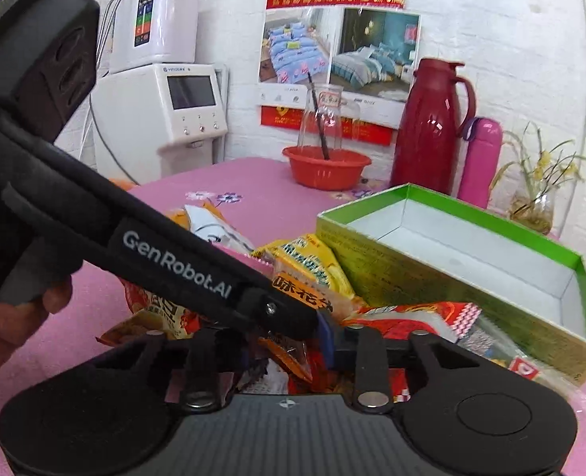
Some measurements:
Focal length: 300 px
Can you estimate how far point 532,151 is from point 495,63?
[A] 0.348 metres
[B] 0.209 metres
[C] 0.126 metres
B
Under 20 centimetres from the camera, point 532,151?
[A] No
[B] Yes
A
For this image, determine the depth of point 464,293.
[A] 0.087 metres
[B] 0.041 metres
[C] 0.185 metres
C
